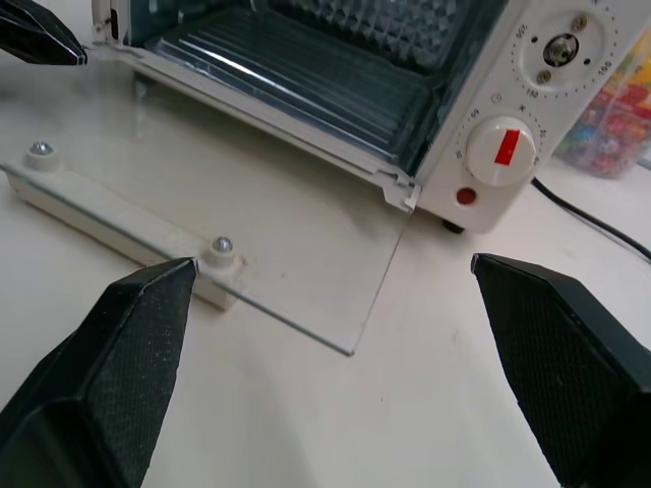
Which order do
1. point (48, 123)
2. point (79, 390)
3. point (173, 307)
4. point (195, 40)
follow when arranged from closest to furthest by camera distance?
point (79, 390), point (173, 307), point (48, 123), point (195, 40)

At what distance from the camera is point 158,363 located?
77 mm

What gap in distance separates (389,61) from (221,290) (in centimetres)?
33.7

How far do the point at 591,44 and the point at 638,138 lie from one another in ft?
0.919

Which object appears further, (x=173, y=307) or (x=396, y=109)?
(x=396, y=109)

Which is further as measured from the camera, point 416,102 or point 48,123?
point 416,102

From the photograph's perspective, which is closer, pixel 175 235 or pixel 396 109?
pixel 175 235

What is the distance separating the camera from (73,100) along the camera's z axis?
285mm

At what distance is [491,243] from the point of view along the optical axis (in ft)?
0.940

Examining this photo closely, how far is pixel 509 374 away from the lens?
8.5cm

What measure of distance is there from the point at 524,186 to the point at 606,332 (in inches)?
8.09

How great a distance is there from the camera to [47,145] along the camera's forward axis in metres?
0.211

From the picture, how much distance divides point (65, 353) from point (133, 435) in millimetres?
18

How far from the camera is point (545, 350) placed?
0.238ft

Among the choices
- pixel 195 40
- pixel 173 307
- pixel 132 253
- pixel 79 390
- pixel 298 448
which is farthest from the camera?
pixel 195 40

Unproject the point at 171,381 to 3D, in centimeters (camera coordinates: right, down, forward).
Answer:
(-3.1, 3.0, 8.5)

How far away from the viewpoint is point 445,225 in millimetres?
287

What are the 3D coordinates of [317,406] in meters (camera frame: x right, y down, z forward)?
(-0.001, 0.069, 0.169)

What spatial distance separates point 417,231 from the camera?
275 millimetres

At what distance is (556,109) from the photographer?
0.219m

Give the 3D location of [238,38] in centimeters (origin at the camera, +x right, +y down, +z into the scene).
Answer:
(-7.4, -18.6, 36.5)

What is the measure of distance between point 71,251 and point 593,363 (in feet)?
0.702

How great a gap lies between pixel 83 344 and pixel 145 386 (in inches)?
0.59
